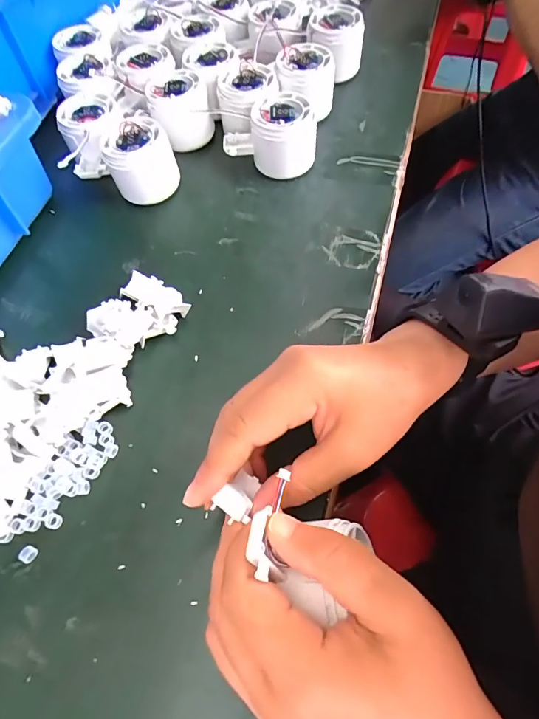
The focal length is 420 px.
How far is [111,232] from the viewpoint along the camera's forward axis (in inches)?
15.12

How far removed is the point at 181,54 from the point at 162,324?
29.7 centimetres

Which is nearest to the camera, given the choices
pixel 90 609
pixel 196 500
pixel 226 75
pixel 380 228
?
pixel 196 500

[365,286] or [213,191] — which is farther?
[213,191]

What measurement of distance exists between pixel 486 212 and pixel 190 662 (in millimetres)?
698

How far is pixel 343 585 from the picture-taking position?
0.541 ft

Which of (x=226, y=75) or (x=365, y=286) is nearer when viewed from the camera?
(x=365, y=286)

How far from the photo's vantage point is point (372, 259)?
345mm

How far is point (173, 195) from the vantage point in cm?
39.4

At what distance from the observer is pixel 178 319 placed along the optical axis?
324mm

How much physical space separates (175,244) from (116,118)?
12.8 centimetres

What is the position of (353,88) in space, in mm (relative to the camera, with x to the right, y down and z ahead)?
(94, -303, 467)

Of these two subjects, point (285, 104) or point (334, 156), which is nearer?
point (285, 104)

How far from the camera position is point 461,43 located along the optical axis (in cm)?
191.2

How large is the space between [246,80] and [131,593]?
43.0cm

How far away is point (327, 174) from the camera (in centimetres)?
40.1

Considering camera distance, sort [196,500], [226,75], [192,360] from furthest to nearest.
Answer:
[226,75] > [192,360] > [196,500]

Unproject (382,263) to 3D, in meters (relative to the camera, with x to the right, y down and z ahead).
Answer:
(0.093, -0.079, 0.343)

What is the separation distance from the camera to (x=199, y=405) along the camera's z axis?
29.8 cm

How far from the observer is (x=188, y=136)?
0.409 meters

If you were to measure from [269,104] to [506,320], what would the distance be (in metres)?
0.283

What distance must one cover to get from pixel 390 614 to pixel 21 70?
1.760ft

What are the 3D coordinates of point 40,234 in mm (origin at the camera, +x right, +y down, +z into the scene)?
(-214, -117, 391)
